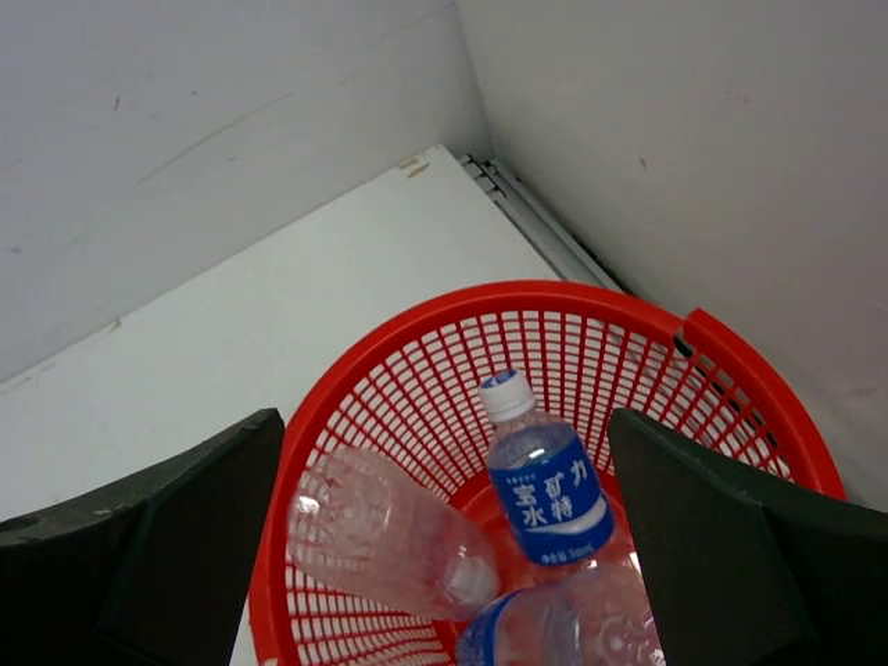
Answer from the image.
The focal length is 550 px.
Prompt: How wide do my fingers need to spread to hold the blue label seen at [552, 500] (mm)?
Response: 56 millimeters

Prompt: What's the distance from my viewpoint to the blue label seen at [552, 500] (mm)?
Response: 307 millimeters

